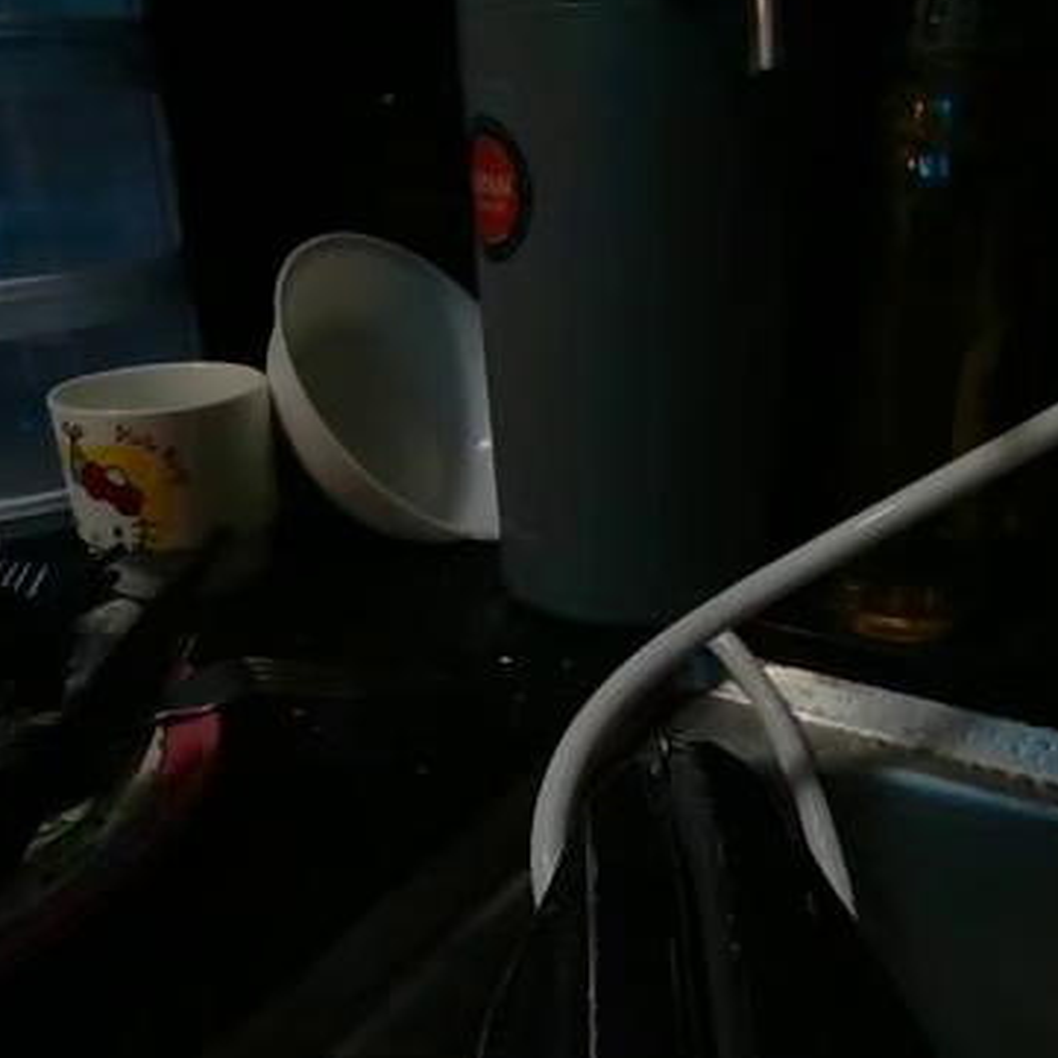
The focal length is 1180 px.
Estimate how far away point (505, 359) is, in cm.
41.6
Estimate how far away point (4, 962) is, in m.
0.249
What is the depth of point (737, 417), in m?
0.409
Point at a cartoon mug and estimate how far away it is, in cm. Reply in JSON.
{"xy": [162, 444], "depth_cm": 43.4}
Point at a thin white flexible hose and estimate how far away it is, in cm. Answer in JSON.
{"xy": [783, 728], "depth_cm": 41.2}
